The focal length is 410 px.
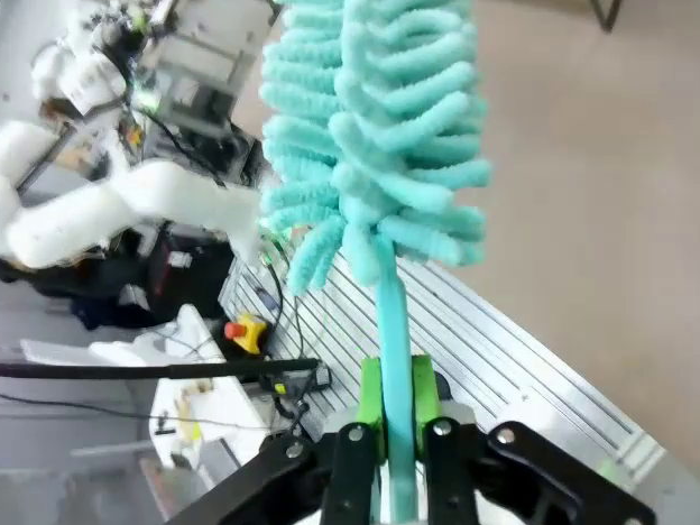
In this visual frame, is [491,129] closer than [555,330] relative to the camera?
No

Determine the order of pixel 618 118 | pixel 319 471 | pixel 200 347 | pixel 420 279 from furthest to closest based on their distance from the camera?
pixel 200 347 → pixel 420 279 → pixel 618 118 → pixel 319 471

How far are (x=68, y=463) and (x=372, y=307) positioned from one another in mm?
2586

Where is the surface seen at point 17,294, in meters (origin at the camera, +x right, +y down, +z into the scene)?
(-3.153, 0.285, 2.952)

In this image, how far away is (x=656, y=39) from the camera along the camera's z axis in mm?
324

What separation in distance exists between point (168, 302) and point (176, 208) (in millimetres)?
1597

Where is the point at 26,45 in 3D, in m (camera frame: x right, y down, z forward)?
(-4.108, -2.812, 3.443)

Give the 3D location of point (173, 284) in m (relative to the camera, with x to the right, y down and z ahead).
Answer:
(-0.964, 0.116, 2.087)

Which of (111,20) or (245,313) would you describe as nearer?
(111,20)

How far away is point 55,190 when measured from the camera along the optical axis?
12.699 ft

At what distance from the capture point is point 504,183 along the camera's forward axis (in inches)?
18.15

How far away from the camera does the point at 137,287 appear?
2.540m

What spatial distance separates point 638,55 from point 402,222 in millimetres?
453

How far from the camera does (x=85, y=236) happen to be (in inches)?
24.83

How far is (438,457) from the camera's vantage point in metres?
0.096

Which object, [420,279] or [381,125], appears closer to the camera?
[381,125]

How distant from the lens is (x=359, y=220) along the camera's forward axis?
0.118m

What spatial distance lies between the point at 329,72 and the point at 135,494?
283.1cm

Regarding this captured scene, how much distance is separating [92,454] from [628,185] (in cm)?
309.1

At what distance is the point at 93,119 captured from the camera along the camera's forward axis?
736mm

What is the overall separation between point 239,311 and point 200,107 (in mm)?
1678

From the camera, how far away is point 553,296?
408 mm

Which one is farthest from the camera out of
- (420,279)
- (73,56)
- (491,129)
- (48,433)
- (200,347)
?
(48,433)
